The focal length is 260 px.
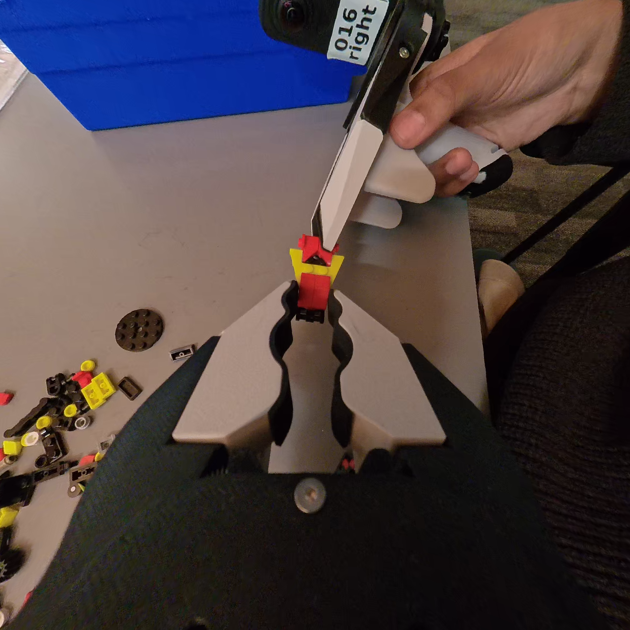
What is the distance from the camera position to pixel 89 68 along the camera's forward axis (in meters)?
0.215

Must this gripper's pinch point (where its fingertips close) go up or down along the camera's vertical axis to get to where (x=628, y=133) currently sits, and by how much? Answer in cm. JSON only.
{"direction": "up", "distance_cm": 10.2}

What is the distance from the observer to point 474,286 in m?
0.209

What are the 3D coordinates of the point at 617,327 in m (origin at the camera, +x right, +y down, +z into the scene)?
(0.170, 0.007, 0.149)

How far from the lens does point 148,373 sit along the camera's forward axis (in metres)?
0.183

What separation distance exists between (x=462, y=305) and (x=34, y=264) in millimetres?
340

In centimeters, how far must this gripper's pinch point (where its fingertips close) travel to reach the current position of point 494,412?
14.8

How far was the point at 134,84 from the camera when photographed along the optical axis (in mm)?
231

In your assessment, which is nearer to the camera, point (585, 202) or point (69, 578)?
point (69, 578)

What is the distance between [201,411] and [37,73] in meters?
0.324

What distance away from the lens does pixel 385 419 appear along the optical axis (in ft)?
0.223

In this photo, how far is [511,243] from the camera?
3.495ft

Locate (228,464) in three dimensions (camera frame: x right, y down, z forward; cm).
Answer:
(-2.0, 3.5, 6.2)

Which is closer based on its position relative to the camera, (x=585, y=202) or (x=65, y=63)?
(x=65, y=63)

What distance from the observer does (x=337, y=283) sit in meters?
0.209

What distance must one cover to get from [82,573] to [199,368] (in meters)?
0.047

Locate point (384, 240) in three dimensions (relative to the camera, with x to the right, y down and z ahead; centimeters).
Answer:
(5.9, -6.3, 22.3)

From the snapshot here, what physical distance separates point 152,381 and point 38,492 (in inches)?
3.33

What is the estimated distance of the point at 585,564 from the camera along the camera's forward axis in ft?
0.372

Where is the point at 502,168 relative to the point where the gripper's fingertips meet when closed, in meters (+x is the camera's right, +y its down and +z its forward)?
(0.147, -0.100, 0.054)

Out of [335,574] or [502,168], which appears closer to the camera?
[335,574]

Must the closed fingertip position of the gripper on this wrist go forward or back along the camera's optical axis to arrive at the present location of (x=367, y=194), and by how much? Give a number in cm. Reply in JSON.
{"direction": "forward", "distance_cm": 3.2}

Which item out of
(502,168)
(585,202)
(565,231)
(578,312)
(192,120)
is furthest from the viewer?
(565,231)

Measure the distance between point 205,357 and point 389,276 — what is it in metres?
0.163

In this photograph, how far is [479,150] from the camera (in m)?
0.195

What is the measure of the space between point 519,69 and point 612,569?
24.3 centimetres

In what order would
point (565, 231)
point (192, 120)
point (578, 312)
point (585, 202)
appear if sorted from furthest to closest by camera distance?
point (565, 231) → point (585, 202) → point (192, 120) → point (578, 312)
